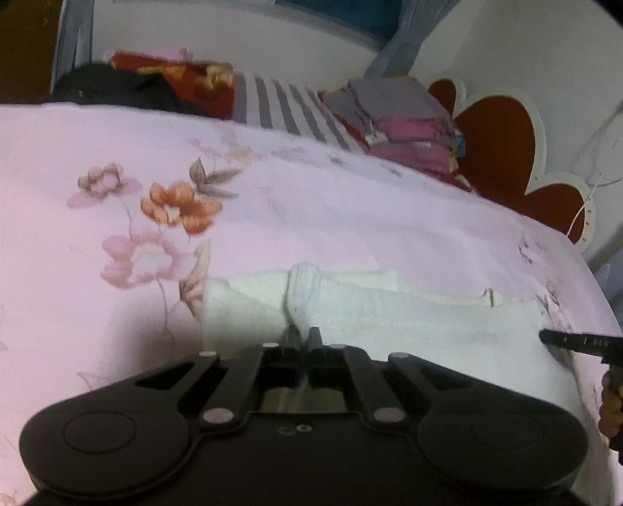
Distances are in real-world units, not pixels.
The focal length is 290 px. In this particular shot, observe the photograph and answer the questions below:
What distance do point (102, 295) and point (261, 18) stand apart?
1.609m

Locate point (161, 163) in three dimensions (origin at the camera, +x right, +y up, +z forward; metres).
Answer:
(-0.114, 0.079, 0.196)

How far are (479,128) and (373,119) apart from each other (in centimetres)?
60.4

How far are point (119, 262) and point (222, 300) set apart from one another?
63mm

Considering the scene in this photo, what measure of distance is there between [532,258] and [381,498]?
564 millimetres

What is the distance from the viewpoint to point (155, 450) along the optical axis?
1.71 inches

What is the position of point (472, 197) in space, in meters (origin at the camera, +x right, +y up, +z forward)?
(0.292, 0.120, 0.445)

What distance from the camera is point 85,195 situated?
148mm

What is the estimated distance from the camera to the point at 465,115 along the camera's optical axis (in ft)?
4.116

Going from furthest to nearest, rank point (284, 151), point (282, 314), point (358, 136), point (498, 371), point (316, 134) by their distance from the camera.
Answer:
point (358, 136)
point (316, 134)
point (284, 151)
point (498, 371)
point (282, 314)

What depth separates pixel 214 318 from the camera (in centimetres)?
14.3

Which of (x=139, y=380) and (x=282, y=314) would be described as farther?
(x=282, y=314)

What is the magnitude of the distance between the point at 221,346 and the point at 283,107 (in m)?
1.204

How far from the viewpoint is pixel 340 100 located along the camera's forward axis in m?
1.312

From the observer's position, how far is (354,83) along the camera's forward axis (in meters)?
1.290

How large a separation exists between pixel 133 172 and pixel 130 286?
0.100 meters

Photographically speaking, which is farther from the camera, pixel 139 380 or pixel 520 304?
pixel 520 304

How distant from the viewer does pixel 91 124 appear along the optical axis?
194 mm

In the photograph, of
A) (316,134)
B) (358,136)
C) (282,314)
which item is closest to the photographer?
(282,314)

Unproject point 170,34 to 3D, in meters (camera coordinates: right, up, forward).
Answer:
(-0.692, 1.168, 0.987)

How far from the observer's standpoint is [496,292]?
0.280 meters

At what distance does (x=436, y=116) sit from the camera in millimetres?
1126
